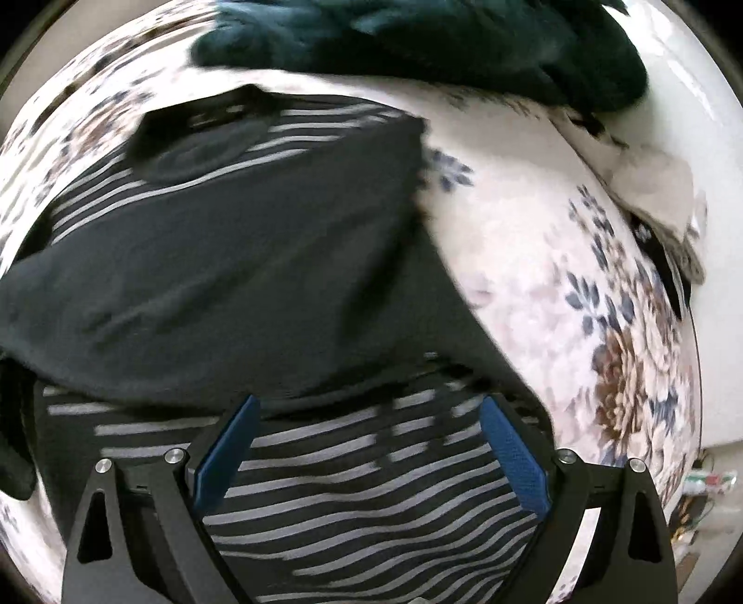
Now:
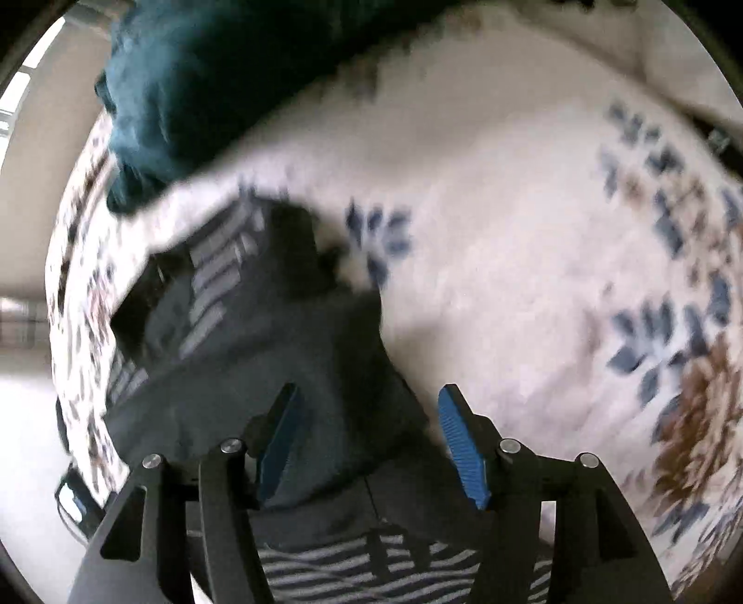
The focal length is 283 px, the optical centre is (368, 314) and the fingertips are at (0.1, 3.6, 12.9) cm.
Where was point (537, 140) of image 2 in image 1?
[539, 178]
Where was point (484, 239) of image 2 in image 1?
[509, 202]
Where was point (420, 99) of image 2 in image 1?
[485, 126]
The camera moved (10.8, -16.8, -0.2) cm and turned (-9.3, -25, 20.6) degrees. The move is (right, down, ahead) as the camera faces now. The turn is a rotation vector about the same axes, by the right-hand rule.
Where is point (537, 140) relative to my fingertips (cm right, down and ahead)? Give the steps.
Match in image 1: (539, 178)
Lens distortion: too large to triangulate
Depth ≈ 14.4 cm
Right of the camera ≈ 11.8 cm
Down from the camera ≈ -12.2 cm
From the fingertips = (right, down, depth) - fingertips = (11.8, -12.2, 14.4) - (0.1, 3.6, 12.9) = (11.7, -15.8, 1.5) cm
Would the fingertips close on that exact spot? no
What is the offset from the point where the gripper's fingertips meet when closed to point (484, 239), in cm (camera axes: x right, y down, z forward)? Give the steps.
Match in image 1: (509, 202)
Lens distortion: too large to triangulate
Depth ≈ 15.8 cm
Right of the camera ≈ 7.0 cm
Down from the camera ≈ -4.6 cm
From the fingertips = (right, down, depth) - fingertips = (7.0, -4.6, 15.8) - (0.1, 3.6, 12.9) = (6.9, -8.2, 2.9) cm
Would the fingertips close on that exact spot? no
